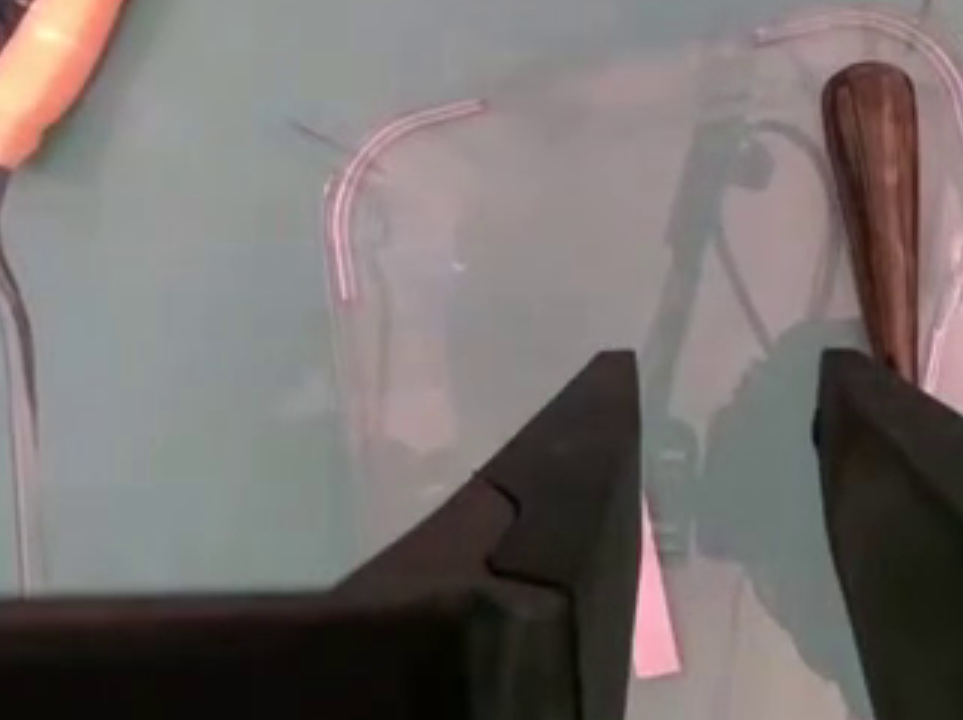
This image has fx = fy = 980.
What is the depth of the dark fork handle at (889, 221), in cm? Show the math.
Actual size ≈ 1.5 cm
Edges: (843, 225), (918, 219)
Size in pixels = √((918 − 843)² + (225 − 219)²) = 75 px
Distance from the camera = focal length × actual size ÷ size in pixels = 980 × 1.5 ÷ 75 = 19.6 cm
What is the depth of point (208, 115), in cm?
23.9
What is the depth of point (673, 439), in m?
0.21
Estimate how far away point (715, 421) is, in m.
0.20
